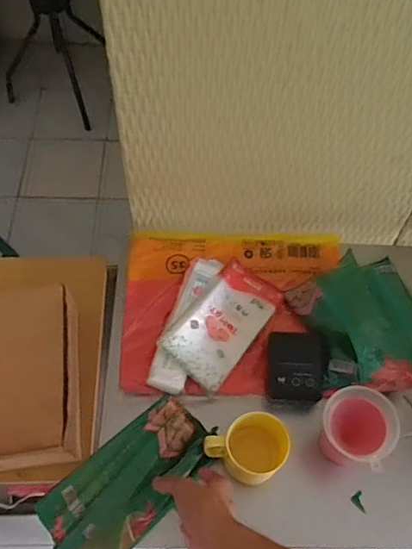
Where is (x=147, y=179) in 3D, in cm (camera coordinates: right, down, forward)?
(-9.5, -15.4, 83.7)

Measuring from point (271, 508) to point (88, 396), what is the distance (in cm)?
33.3

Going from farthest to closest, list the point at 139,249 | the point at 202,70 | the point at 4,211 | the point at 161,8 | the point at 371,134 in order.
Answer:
the point at 4,211 → the point at 139,249 → the point at 371,134 → the point at 202,70 → the point at 161,8

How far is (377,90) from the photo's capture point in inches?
27.91

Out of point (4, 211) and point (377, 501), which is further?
point (4, 211)

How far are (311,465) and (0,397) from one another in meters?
0.46

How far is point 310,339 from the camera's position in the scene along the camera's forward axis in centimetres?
75.9

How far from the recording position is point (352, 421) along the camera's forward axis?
64.4 centimetres

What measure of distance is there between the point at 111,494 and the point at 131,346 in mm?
220

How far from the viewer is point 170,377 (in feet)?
2.33

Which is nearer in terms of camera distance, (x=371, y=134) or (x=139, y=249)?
(x=371, y=134)

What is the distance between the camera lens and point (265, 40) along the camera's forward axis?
652mm

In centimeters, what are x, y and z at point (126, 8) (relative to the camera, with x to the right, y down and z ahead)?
(-9.3, -31.2, 62.1)

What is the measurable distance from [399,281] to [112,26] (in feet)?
1.91

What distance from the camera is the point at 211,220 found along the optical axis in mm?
920

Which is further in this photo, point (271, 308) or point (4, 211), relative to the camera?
point (4, 211)

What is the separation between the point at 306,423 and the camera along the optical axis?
740 millimetres

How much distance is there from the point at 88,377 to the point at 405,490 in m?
0.52

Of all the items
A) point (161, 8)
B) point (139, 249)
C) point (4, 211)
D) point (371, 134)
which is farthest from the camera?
point (4, 211)

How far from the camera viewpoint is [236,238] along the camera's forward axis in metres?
0.89

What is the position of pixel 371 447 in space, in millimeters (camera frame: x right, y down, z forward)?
(220, 231, 633)

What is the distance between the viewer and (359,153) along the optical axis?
80.0 cm

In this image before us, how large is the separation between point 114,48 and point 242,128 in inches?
8.21
